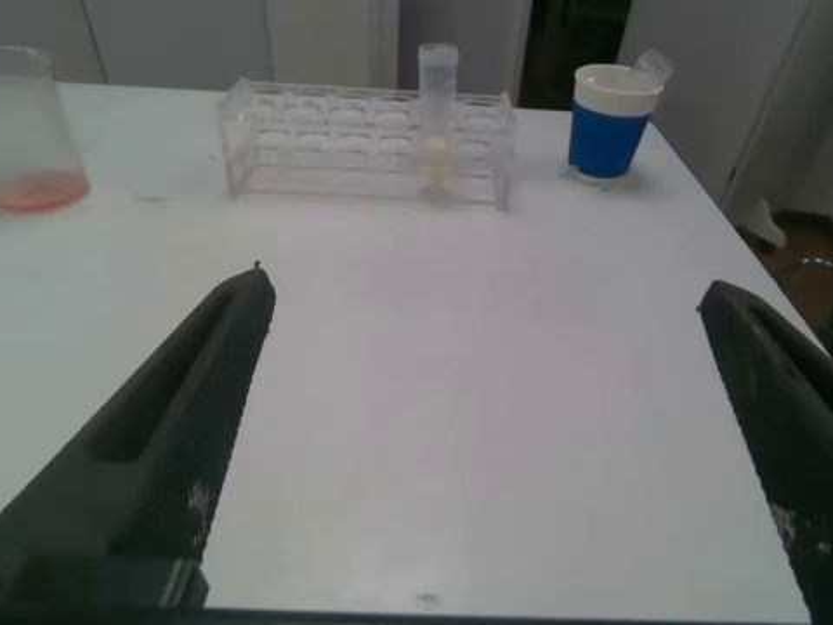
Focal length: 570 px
### Can the hand, opened 8.3 centimeters, get around the cup near 620,89?
(1) No
(2) Yes
(2)

### Length of the cup near 620,89 (longest side)?
(1) 18.1 centimeters
(2) 10.0 centimeters
(2)

